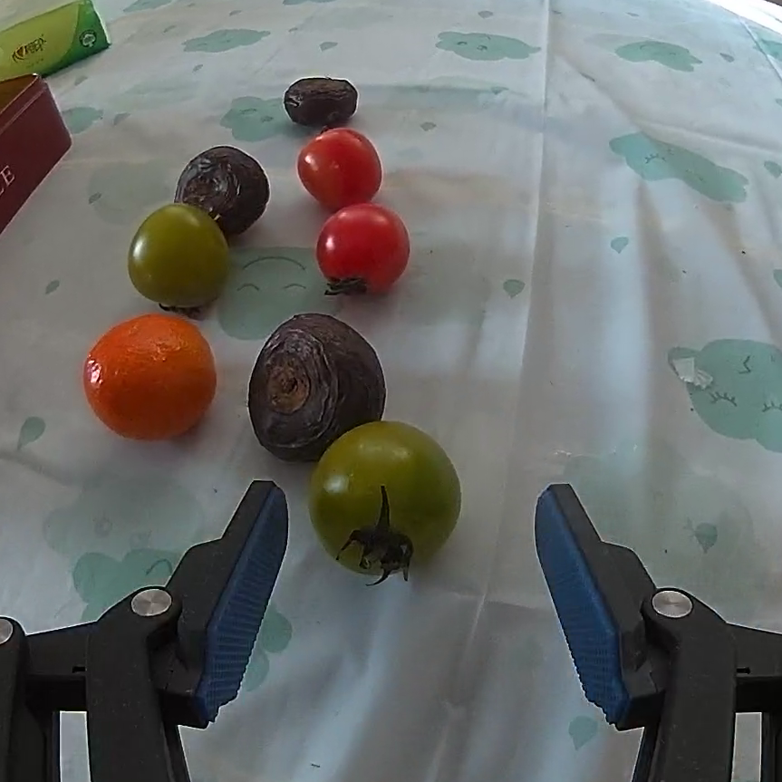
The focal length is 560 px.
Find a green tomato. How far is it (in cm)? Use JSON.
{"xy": [383, 486], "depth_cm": 11.6}
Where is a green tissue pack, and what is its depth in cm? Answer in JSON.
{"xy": [35, 27], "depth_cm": 32.7}
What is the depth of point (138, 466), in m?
0.158
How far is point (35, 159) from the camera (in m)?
0.253
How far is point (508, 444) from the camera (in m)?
0.158
